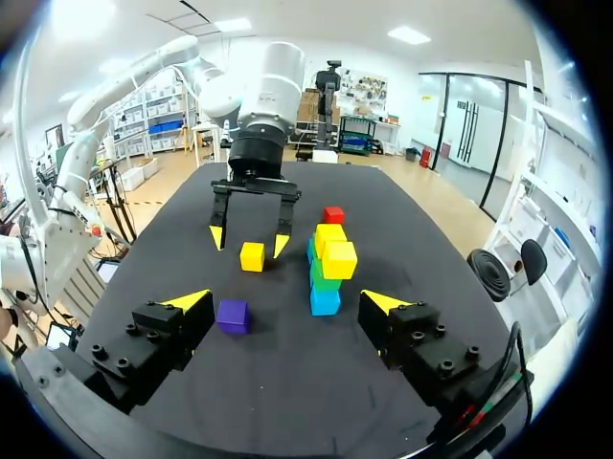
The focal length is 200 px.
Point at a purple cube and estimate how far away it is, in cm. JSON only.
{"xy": [233, 315], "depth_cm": 19.3}
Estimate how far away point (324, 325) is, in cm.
21.9
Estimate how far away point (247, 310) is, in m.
0.212
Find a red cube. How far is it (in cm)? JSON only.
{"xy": [332, 214], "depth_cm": 37.7}
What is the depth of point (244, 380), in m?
0.157
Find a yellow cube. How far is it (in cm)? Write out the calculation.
Pixel: (252, 252)
Opposite edges: (251, 271), (253, 243)
Size in the image = √((253 - 251)² + (271 - 243)²) = 28 px
Physical size ≈ 4.1 cm
Depth = focal length · physical size / size in the image = 200 · 4.1 / 28 = 29.3 cm
